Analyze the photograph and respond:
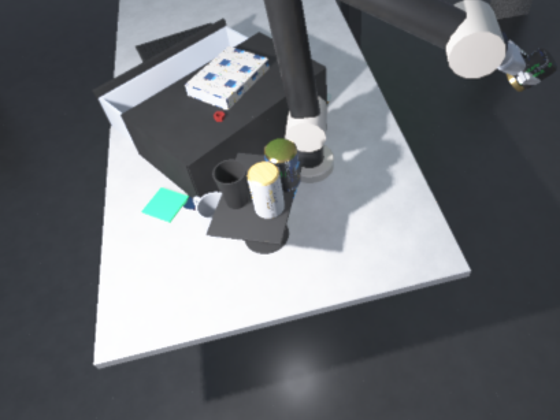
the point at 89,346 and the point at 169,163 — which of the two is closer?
the point at 169,163

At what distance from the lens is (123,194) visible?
140.5 centimetres

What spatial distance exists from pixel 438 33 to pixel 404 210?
1.737ft

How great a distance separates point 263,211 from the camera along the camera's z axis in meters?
1.066

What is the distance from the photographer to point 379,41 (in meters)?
2.756

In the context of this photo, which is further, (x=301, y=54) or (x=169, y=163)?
(x=169, y=163)

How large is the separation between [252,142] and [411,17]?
2.033 ft

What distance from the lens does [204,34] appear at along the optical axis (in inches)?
63.50

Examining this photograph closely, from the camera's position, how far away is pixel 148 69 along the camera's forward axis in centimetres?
153.9

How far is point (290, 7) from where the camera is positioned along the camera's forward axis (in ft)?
3.146

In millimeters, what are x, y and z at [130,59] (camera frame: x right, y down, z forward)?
(-543, -556, 1797)

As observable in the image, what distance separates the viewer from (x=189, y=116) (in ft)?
4.379

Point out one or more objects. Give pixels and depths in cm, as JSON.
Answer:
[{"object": "jar", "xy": [536, 67], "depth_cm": 100.9}, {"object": "cup", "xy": [234, 190], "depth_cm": 105.2}, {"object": "can", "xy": [285, 162], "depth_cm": 104.4}, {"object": "tile", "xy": [164, 204], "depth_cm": 135.5}]

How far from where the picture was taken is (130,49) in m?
1.834

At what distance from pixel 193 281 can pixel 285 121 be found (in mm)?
523

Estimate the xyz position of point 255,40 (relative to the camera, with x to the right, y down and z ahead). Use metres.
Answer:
(-0.079, -0.546, 1.526)

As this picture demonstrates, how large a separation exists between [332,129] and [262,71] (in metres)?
0.274
